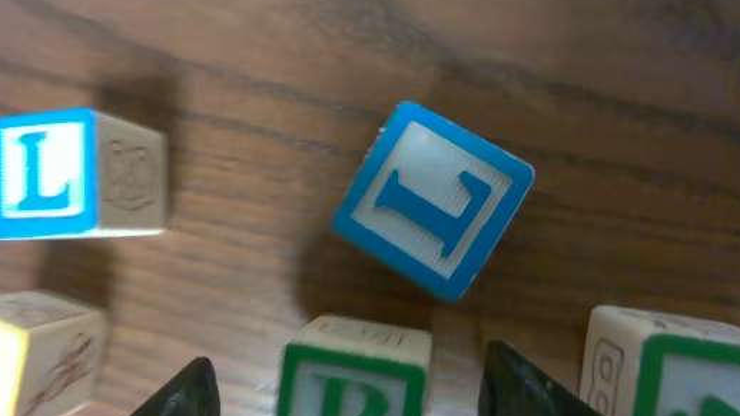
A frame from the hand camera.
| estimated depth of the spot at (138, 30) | 14 cm |
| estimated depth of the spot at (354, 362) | 9 cm |
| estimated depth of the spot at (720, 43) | 12 cm |
